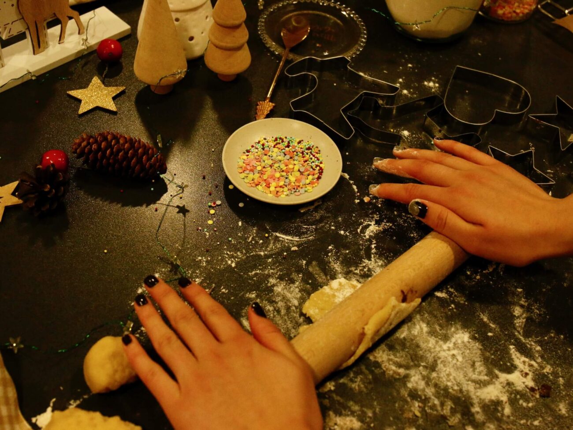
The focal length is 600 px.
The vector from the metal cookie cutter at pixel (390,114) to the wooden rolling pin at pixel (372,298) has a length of 9.4 inches.
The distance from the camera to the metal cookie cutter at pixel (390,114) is 24.4 inches.
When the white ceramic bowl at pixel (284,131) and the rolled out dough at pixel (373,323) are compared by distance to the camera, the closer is the rolled out dough.
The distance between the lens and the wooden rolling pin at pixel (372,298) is 17.9 inches.
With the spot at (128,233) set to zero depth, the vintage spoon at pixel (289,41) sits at 5.9 inches.
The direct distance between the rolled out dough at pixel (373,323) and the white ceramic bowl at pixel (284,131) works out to 8.7 inches.
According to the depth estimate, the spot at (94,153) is 20.4 inches from the camera.
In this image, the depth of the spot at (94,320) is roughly 18.3 inches.
